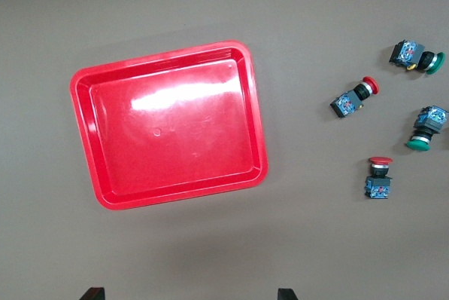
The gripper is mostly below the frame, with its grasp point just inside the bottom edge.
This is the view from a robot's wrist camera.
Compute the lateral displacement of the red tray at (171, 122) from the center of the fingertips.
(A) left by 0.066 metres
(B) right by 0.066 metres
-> A
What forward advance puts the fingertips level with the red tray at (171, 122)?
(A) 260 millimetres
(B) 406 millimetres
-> B
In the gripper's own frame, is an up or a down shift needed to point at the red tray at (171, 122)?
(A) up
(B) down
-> A
